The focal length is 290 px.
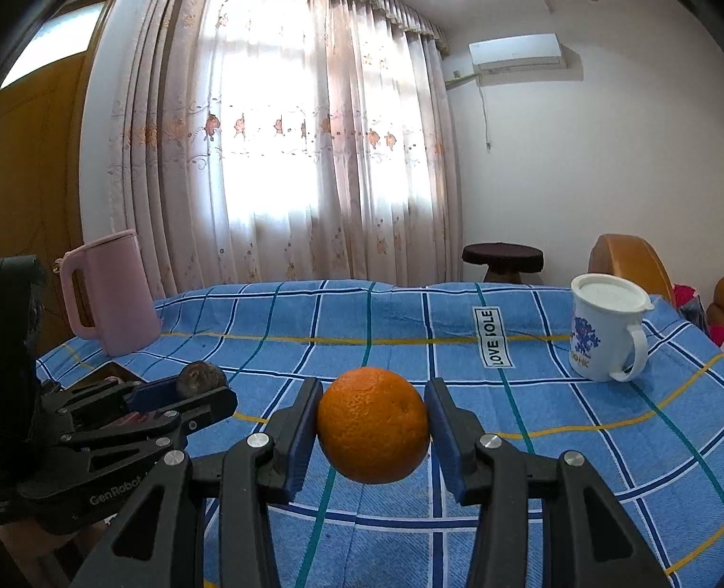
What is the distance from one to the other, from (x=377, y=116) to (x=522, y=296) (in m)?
1.671

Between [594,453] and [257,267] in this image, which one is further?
[257,267]

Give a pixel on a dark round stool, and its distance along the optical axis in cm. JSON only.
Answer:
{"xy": [503, 258], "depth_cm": 175.7}

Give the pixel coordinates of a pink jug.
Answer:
(110, 294)

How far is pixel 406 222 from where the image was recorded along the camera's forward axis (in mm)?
1980

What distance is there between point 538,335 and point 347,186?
1370 millimetres

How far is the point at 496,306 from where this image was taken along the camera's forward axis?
1.130 feet

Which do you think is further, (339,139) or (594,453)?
(339,139)

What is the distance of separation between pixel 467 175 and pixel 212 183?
206.0 cm

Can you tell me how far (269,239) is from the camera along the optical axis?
50.60 inches

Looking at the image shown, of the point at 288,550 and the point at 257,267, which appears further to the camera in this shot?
the point at 257,267

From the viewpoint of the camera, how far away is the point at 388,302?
0.383 metres

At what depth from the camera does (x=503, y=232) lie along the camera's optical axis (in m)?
2.206

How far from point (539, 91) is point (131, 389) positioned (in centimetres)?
273.9

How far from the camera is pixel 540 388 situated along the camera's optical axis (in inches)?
9.51

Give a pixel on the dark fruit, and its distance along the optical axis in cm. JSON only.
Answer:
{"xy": [200, 378], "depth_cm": 15.6}

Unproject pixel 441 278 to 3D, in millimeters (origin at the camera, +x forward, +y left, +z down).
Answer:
(2271, -632, -125)

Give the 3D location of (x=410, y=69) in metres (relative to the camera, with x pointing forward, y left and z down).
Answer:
(1.708, -0.347, -1.727)

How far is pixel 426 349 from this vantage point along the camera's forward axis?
33.6 cm

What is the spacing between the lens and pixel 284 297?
1.438 ft
